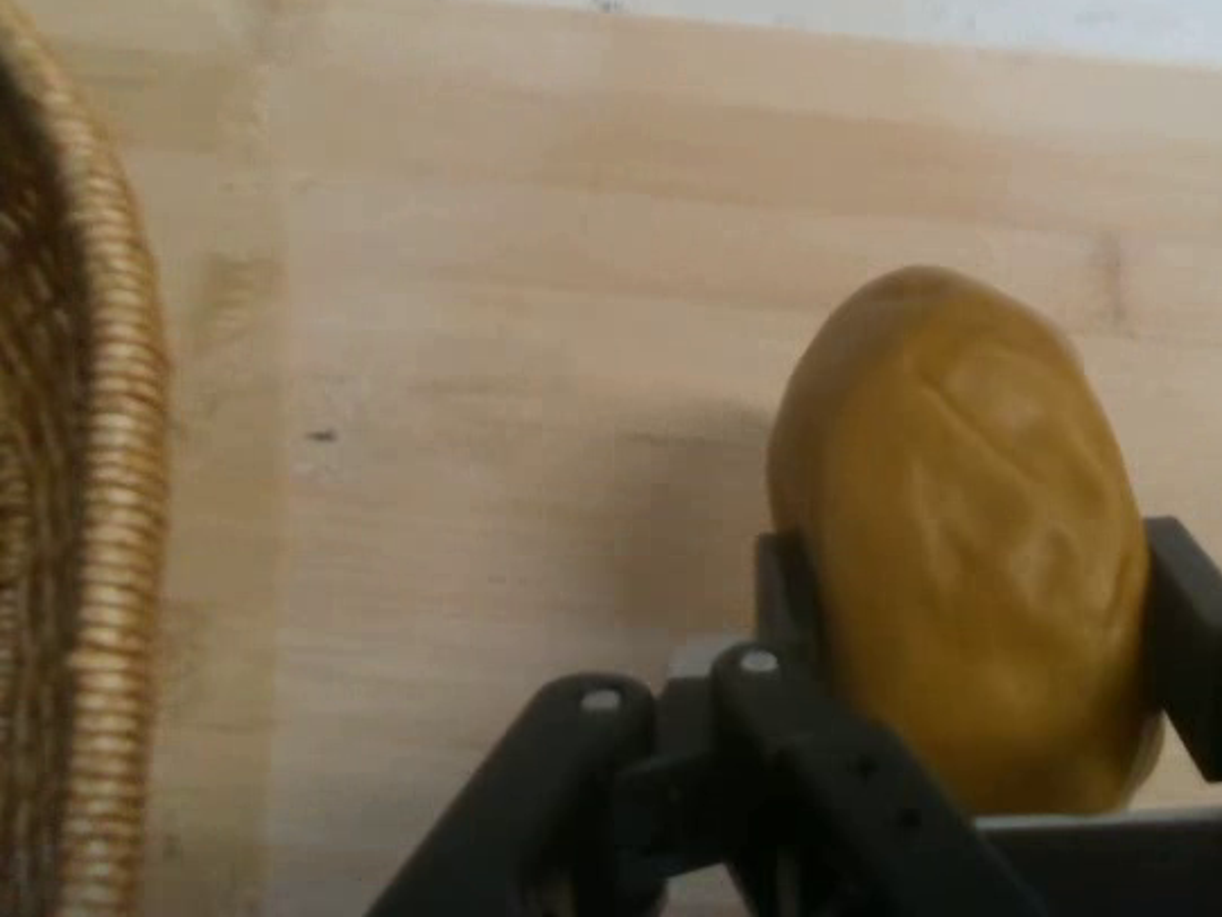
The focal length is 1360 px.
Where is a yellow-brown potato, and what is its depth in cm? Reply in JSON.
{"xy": [972, 536], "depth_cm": 16.6}
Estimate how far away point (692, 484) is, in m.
0.271
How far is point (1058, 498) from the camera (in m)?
0.169
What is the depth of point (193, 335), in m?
0.275
